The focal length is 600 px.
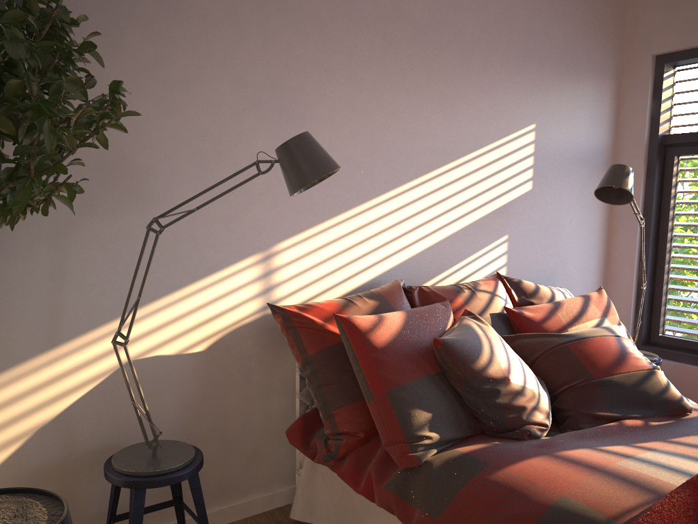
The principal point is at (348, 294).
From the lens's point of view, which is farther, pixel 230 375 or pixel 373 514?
pixel 230 375

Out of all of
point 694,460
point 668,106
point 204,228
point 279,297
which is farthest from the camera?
point 668,106

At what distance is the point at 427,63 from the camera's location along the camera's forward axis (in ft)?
9.82

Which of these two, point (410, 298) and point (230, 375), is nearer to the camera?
point (230, 375)

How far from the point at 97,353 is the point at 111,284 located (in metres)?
0.26

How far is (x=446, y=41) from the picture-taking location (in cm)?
305

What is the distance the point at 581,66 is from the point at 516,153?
0.80 m

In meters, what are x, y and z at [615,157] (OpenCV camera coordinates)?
(1.80, -0.93, 4.06)

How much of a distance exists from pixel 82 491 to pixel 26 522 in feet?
2.23

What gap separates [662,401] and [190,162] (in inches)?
84.1

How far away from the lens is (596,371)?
2.51 meters

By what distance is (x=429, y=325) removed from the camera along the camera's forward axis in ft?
8.17

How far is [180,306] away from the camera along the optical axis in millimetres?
2396

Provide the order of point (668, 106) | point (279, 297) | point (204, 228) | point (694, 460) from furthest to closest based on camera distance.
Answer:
point (668, 106) → point (279, 297) → point (204, 228) → point (694, 460)

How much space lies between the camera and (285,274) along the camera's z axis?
2.66 metres

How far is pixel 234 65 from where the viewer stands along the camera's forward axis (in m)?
2.41

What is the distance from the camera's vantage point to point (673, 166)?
153 inches

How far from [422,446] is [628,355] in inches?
41.8

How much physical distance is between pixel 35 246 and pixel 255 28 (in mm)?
1206

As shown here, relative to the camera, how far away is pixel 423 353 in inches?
91.6

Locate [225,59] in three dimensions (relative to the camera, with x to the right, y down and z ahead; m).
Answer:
(-0.49, -0.93, 2.38)

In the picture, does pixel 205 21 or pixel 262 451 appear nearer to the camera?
pixel 205 21

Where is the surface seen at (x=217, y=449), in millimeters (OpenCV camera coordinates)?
(-562, 655, 2570)
